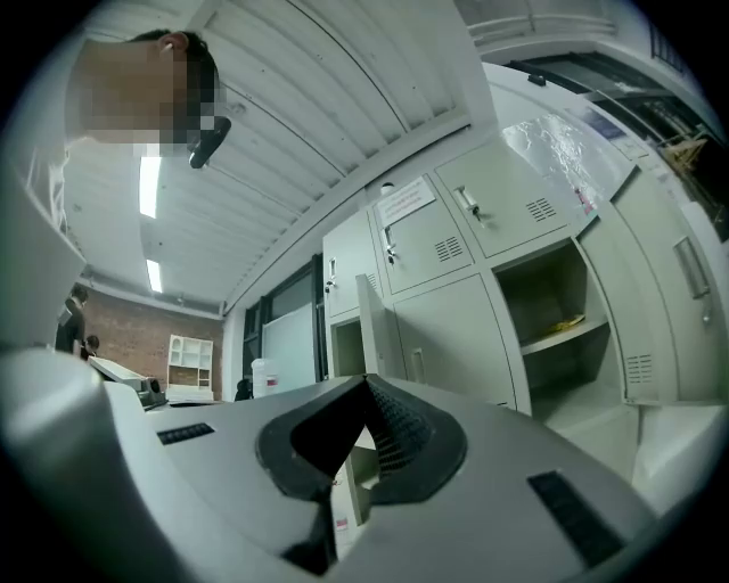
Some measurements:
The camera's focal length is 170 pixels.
**camera to point x=515, y=206 distance pls
[m]**
Maybe 0.36 metres.

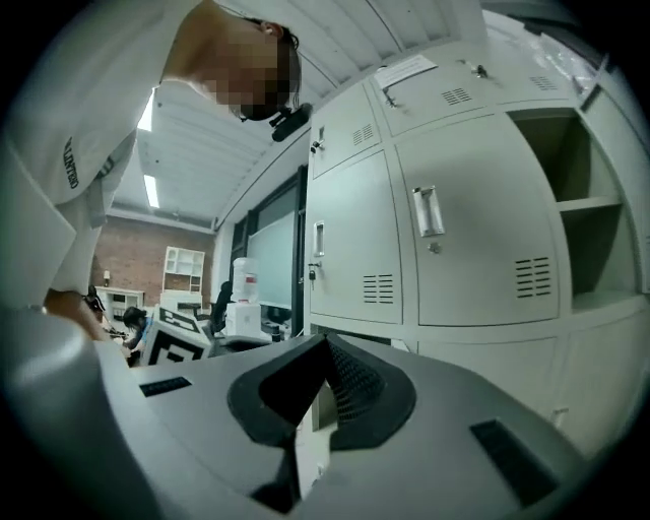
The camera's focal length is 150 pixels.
**camera to point x=404, y=343 distance pls
[m]**
Maybe 0.25 metres.

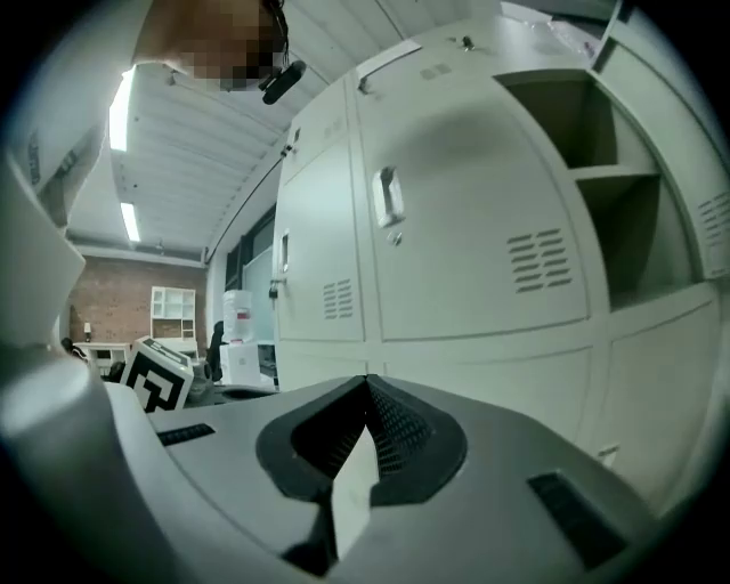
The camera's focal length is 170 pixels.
**camera to point x=375, y=292 distance pls
[m]**
Maybe 0.25 metres.

